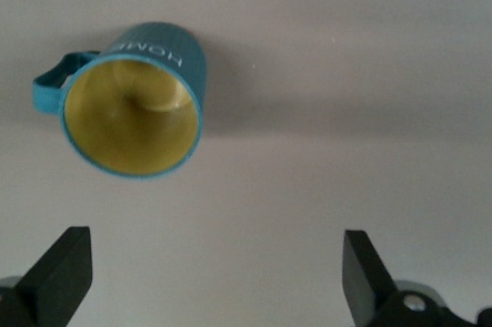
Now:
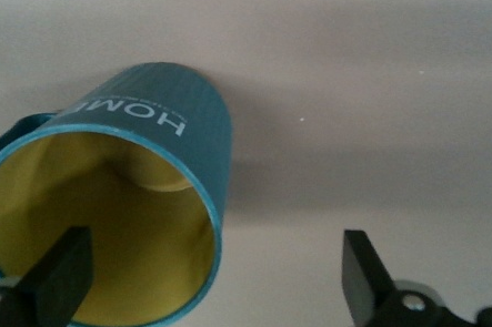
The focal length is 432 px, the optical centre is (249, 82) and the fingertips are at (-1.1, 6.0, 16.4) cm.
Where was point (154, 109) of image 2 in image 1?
[165, 50]
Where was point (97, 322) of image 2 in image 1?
[120, 170]
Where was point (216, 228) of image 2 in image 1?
[199, 118]
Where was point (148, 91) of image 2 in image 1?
[159, 39]
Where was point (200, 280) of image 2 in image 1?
[187, 151]
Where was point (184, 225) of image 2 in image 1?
[173, 129]
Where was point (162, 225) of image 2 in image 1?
[158, 129]
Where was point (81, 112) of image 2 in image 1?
[124, 49]
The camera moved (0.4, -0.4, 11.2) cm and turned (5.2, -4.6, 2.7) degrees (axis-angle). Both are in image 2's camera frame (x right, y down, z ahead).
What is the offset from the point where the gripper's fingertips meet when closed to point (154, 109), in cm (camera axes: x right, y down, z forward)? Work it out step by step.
Same point in image 1: (165, 50)
Lens distortion: small
Without the rotation = (165, 50) rotated by (-5.2, 4.6, -2.7) degrees = (200, 93)
Shift in x = 200 - 154 = 46 px
Pixels from centre = 200 - 249 = -49 px
Depth = (focal length · move right - pixels from centre · move ahead) / shift = (432 · 0.4 - (-49) · 11.2) / 46 = (172.8 - (-548.8)) / 46 = 721.6 / 46 = 15.7 cm
Right of the camera = (x - centre x) · depth / focal length = (154 - 249) · 15.7 / 432 = -3.5 cm
Down from the camera = (y - centre y) · depth / focal length = (109 - 82) · 15.7 / 432 = 1.0 cm
Offset = (right, down, depth) - fingertips = (-3.5, 1.0, 15.7) - (-1.1, 6.0, 16.4) = (-2.4, -5.0, -0.7) cm
Between the fingers? no
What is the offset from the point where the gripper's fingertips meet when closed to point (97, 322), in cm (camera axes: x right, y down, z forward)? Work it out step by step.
Same point in image 1: (120, 170)
Lens distortion: small
Without the rotation = (120, 170) rotated by (-5.2, 4.6, -2.7) degrees = (160, 215)
Shift in y = 215 - 322 = -107 px
Pixels from centre = 215 - 82 = 133 px
Depth = (focal length · move down - pixels from centre · move ahead) / shift = (432 · (-0.4) - 133 · 11.2) / (-107) = (-172.8 - 1489.6) / (-107) = -1662.4 / (-107) = 15.5 cm
Right of the camera = (x - centre x) · depth / focal length = (97 - 249) · 15.5 / 432 = -5.5 cm
Down from the camera = (y - centre y) · depth / focal length = (322 - 82) · 15.5 / 432 = 8.6 cm
Offset = (right, down, depth) - fingertips = (-5.5, 8.6, 15.5) - (-1.1, 6.0, 16.4) = (-4.4, 2.6, -0.9) cm
Between the fingers? no
